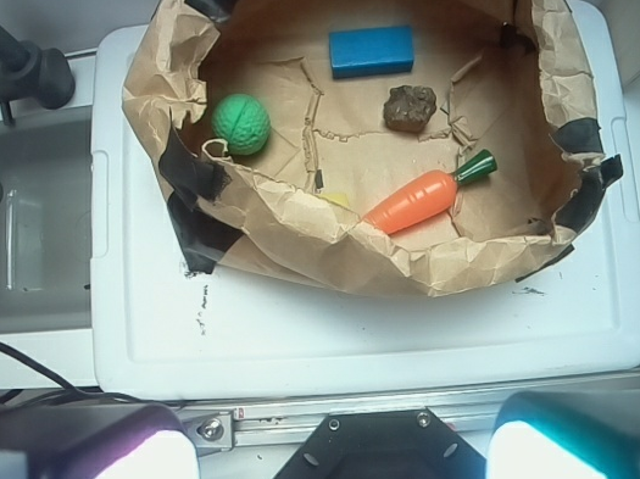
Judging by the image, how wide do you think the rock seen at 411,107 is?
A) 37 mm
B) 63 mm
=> A
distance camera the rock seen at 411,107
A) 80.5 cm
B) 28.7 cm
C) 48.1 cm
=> B
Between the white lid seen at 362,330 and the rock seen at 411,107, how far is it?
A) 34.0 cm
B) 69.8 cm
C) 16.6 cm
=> C
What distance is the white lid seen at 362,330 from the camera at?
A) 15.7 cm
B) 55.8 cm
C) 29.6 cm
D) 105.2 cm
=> C
